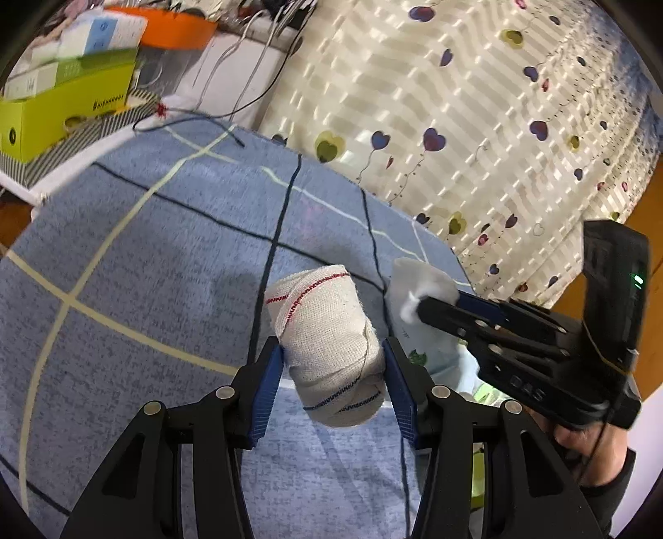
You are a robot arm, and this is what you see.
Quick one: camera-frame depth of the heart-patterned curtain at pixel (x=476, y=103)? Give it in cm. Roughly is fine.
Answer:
That's 45 centimeters.
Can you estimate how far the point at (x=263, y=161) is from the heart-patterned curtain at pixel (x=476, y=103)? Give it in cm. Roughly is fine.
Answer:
Looks like 54 centimeters.
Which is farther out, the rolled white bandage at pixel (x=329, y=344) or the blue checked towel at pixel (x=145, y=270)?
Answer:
The blue checked towel, by depth.
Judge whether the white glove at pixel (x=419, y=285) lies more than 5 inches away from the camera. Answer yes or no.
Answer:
Yes.
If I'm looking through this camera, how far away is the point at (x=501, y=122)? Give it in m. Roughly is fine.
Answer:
That's 0.45 meters.
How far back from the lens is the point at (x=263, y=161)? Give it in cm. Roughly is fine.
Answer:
It's roughly 40 centimeters from the lens.
